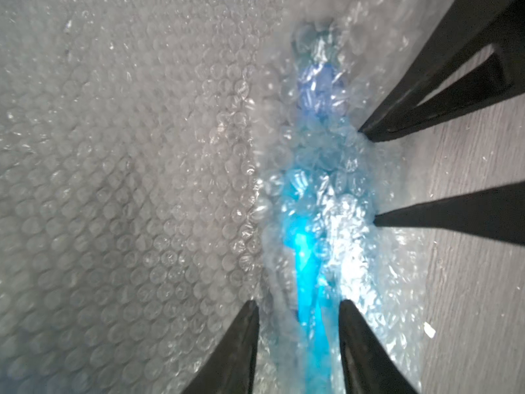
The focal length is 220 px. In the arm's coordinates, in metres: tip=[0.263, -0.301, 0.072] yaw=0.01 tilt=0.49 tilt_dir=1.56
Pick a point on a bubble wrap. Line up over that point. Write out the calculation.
Bubble wrap: at (119, 270)
Spot straight below the gripper: (292, 273)
Gap right in the image ≈ -0.109 m
Gap up in the image ≈ 0.005 m
Image right, in the arm's axes = (cos(yaw), sin(yaw)) = (cos(0.01), sin(0.01)) = (1.000, 0.010)
Image up, in the arm's axes = (-sin(yaw), cos(yaw)) = (-0.010, 1.000)
Move = gap right * image right + gap up * image up = -0.109 * (1.000, 0.010) + 0.005 * (-0.010, 1.000) = (-0.109, 0.004) m
Target = tip + move = (0.263, -0.301) + (-0.109, 0.004) = (0.154, -0.297) m
Length of the move = sqrt((-0.109)^2 + 0.004^2) = 0.109 m
Lined up to begin with (within 0.02 m)? 0.109 >= 0.02, so no
